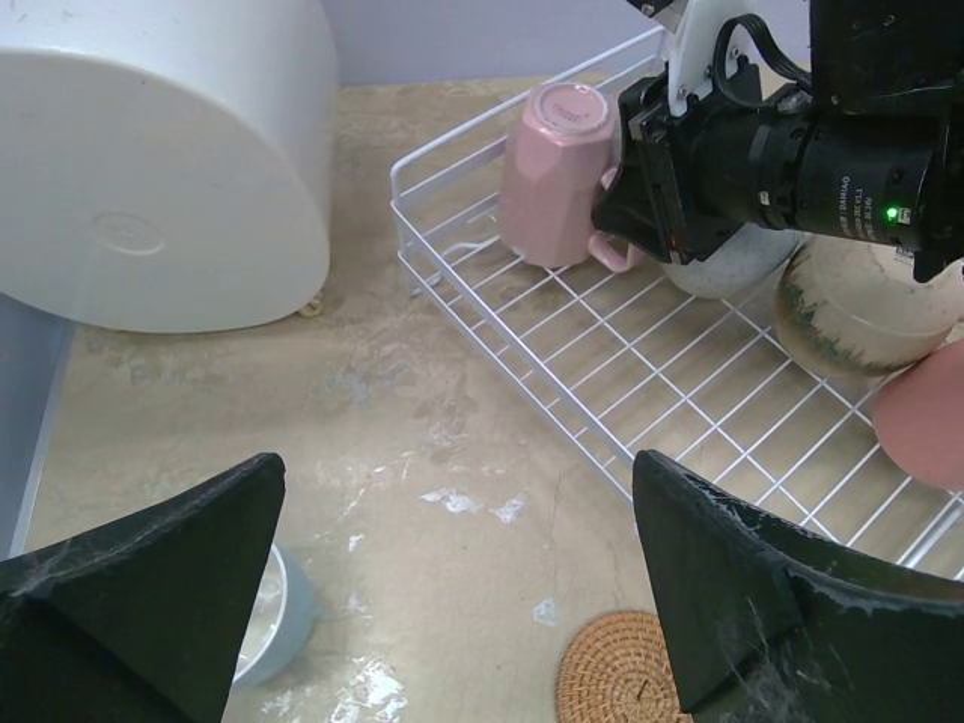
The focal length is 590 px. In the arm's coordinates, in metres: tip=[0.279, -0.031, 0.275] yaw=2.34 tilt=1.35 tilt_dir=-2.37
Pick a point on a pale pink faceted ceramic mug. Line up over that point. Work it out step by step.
Pale pink faceted ceramic mug: pixel (558, 169)
Where the gripper would land: (469, 608)
Error right in the picture ~ 0.056 m
Error up in the picture ~ 0.240 m
Picture right, in the arm's axes = (cos(yaw), sin(yaw)) = (cos(2.34), sin(2.34)) = (-0.696, 0.718)
Picture up, in the arm's axes = (-sin(yaw), cos(yaw)) = (-0.718, -0.696)
Move = error right * picture right + error up * picture up = 0.056 * (-0.696, 0.718) + 0.240 * (-0.718, -0.696) = (-0.211, -0.127) m
New position = tip + move = (0.279, -0.031) + (-0.211, -0.127) = (0.068, -0.158) m
Distance to move = sqrt((-0.211)**2 + (-0.127)**2) = 0.246 m
Lined up before moving (within 0.02 m)? 0.246 >= 0.02, so no
